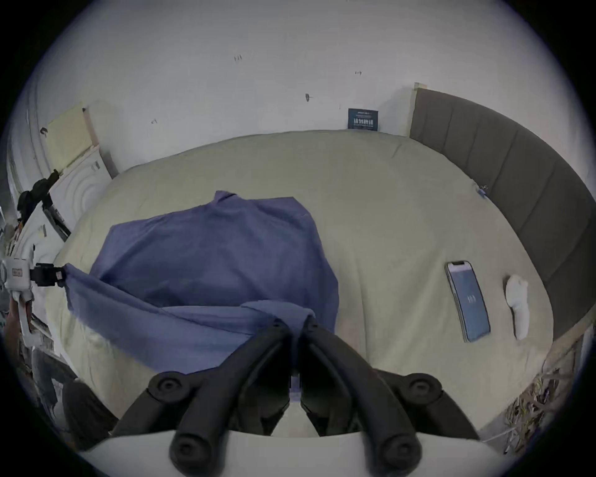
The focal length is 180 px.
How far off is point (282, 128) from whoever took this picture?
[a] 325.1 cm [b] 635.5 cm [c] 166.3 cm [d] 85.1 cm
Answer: d
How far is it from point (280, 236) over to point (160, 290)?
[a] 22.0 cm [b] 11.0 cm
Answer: a
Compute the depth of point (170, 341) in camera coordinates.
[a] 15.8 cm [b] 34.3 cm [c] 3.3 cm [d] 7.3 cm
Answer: a
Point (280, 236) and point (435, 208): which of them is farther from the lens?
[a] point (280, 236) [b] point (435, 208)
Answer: b
